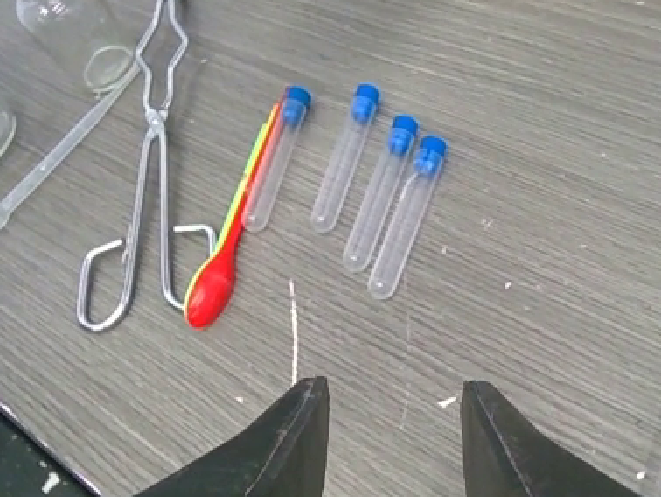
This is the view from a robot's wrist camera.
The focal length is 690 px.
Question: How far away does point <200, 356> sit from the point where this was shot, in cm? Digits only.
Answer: 32.3

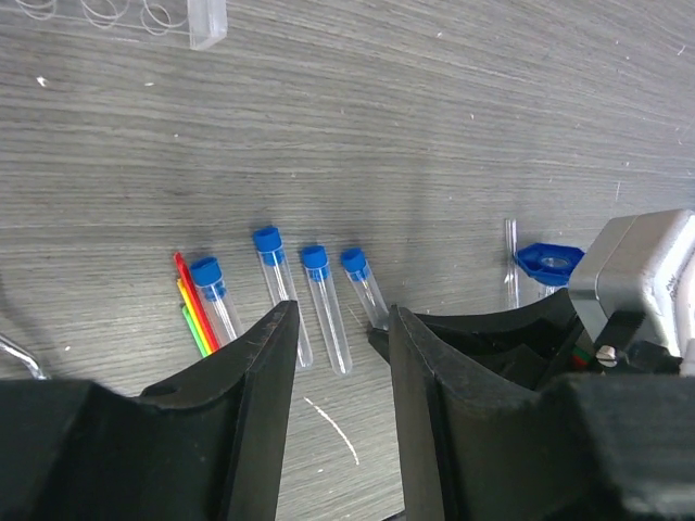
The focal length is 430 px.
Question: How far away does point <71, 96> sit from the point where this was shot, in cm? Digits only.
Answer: 16.0

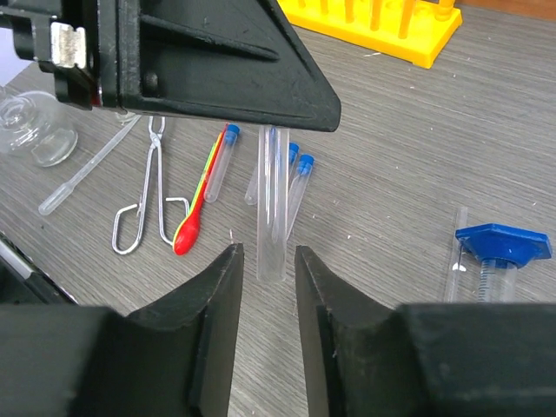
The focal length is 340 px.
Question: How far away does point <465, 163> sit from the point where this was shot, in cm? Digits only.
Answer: 28.9

